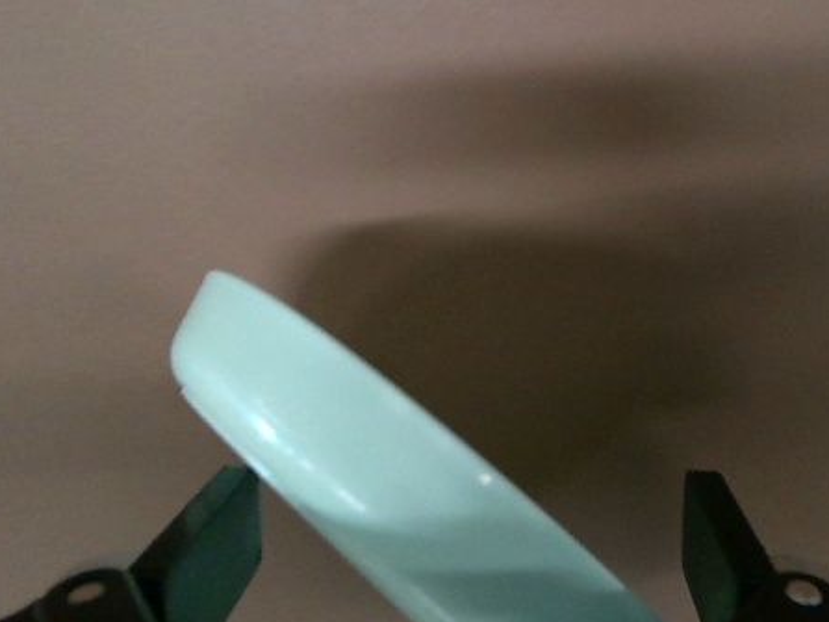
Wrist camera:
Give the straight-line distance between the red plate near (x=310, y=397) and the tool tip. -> not in this picture
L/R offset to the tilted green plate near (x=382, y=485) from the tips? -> left 0.011 m
